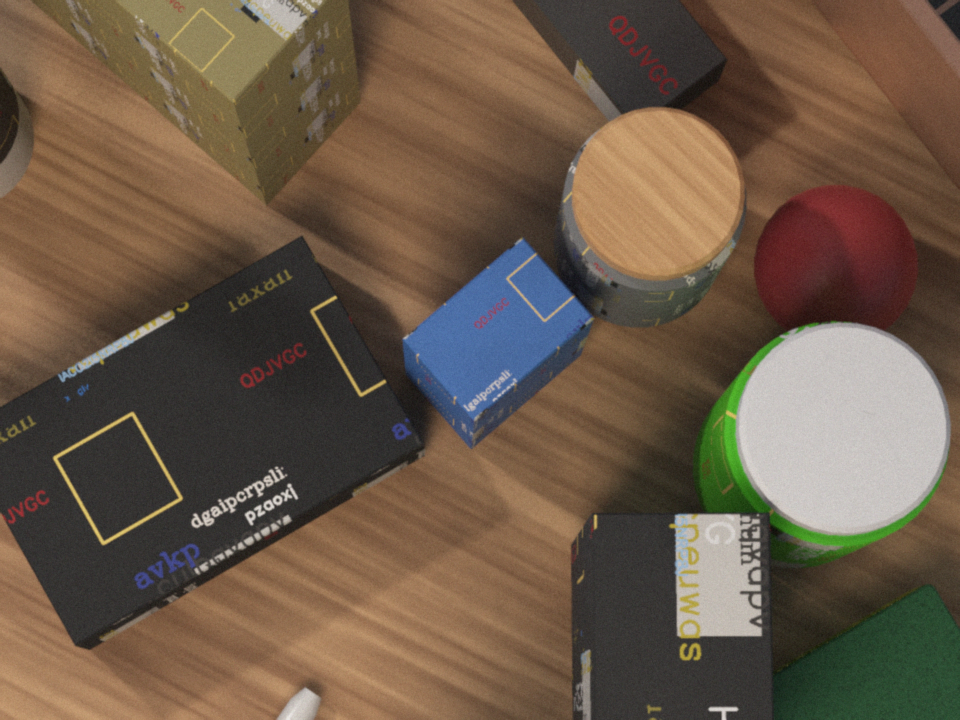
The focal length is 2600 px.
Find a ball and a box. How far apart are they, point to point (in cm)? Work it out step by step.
Ball: at (835, 260), depth ≈ 103.4 cm
Box: at (196, 444), depth ≈ 104.1 cm
Gap in the image plane ≈ 26.5 cm
Depth gap = 104.1 - 103.4 = 0.7 cm
Total distance = sqrt(gap in the image plane^2 + depth gap^2) = sqrt(26.5^2 + 0.7^2) = 26.5 cm
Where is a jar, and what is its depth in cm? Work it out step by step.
Position in the image: (649, 216)
Edge pixels: (568, 171), (725, 261)
Apparent span = sqrt((725 - 568)^2 + (261 - 171)^2) = 181 px
Physical span ≈ 7.0 cm
Distance from the camera = focal length * physical span / apparent span = 2600 * 7.0 / 181 = 100.6 cm
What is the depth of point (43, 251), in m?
1.097
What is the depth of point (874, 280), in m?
1.037
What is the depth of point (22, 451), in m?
1.040
